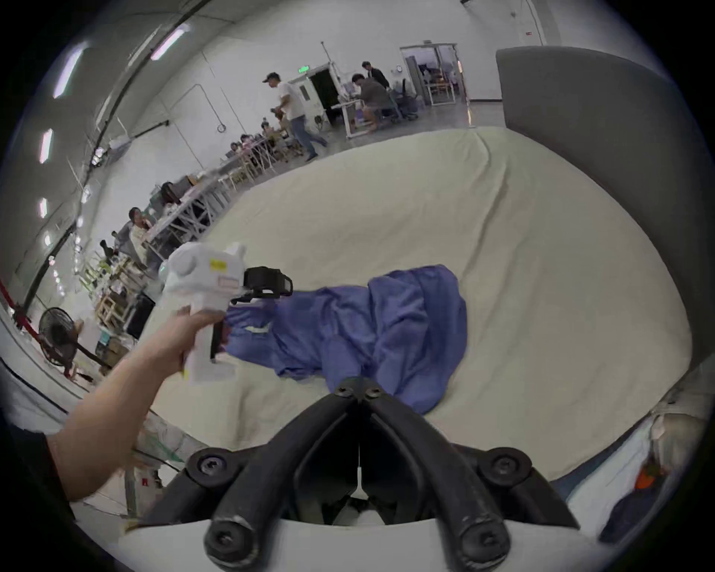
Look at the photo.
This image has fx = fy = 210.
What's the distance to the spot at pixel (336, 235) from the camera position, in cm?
54.2

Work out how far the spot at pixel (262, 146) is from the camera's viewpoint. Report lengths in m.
3.855

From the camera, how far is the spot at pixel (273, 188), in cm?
108.0

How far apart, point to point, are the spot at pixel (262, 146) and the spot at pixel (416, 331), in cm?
534.3

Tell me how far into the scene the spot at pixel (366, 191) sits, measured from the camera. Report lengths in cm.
65.2

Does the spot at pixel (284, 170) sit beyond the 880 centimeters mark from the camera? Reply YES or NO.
NO.

